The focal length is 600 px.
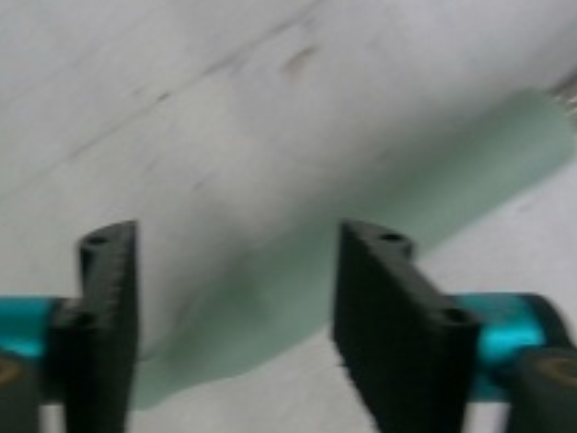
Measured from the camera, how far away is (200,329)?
0.157 m

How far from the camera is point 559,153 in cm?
16.1

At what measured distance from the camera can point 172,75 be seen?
0.154 meters

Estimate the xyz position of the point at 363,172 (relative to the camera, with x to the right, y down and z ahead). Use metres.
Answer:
(0.019, -0.011, 0.166)

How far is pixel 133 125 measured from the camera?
153mm

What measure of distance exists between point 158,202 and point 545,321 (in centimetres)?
10.0

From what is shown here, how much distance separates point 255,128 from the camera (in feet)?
0.523

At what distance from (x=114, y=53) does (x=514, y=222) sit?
11.5 cm

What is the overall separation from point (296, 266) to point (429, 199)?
0.126 ft

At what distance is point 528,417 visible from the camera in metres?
0.067

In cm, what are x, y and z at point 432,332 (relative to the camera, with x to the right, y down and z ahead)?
(1.7, 1.4, 7.6)

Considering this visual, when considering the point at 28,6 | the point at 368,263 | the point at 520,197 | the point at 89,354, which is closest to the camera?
the point at 89,354

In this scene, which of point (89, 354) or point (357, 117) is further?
point (357, 117)

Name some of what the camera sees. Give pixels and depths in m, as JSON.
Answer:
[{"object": "whisk handle", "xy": [443, 188], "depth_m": 0.166}]

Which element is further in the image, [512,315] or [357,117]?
[357,117]

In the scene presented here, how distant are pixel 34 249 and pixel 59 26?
0.190 ft

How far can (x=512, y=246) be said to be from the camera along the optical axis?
0.575 ft

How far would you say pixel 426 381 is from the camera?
0.076 meters
